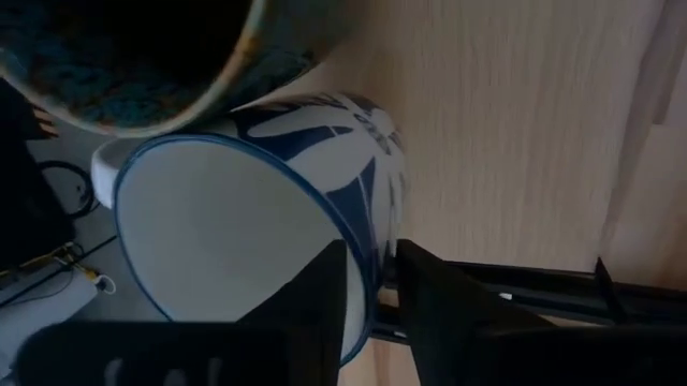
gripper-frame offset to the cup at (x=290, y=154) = 24 millimeters left, 35 millimeters up and 9 millimeters back
